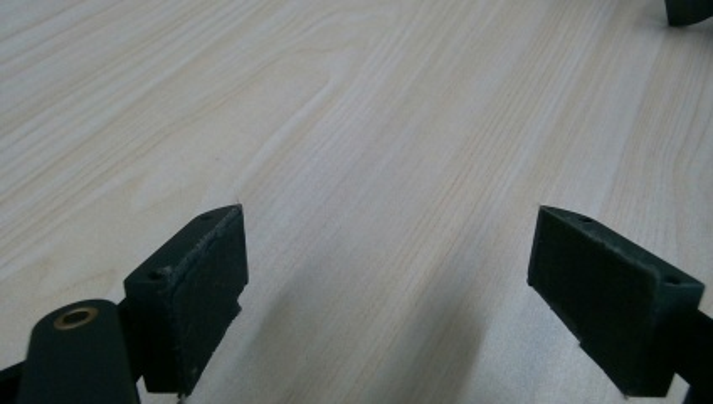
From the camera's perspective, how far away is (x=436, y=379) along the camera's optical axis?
0.109 metres

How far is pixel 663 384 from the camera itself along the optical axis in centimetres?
6.6

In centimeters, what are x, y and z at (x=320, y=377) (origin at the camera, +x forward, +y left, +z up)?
(10.8, 1.1, -5.2)

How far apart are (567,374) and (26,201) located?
0.635ft

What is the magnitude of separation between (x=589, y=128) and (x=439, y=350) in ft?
0.384

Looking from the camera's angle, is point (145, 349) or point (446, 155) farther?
point (446, 155)

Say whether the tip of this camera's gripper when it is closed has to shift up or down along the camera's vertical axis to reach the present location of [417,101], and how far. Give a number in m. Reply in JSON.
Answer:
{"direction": "up", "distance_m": 0.052}

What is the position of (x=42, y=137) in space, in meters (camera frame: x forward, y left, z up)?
(0.146, 0.126, 0.026)

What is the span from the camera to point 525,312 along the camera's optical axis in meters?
0.119

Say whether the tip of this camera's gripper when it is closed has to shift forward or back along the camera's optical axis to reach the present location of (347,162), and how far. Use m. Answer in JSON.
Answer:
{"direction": "forward", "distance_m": 0.031}

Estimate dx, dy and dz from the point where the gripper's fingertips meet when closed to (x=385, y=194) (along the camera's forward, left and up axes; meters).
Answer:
(0.025, -0.001, 0.010)

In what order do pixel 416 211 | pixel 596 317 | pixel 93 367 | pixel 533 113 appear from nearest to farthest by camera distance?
pixel 93 367, pixel 596 317, pixel 416 211, pixel 533 113

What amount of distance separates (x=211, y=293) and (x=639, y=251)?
87 millimetres

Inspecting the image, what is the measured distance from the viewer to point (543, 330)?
11.7cm

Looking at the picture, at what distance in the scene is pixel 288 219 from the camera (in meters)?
0.132

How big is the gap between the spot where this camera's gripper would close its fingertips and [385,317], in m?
0.030

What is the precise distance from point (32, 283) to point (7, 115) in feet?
0.264

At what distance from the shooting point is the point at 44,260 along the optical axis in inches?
4.80

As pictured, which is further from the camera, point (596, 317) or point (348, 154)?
point (348, 154)

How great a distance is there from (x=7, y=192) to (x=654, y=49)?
294mm

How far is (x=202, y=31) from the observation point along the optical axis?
17.9 centimetres

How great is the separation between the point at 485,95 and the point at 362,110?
5.7 cm

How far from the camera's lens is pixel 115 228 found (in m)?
0.128

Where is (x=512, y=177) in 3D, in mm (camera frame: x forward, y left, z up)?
(144, -61, 10)

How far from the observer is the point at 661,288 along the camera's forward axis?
62 mm

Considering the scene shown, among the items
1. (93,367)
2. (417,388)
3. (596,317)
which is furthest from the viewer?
(417,388)
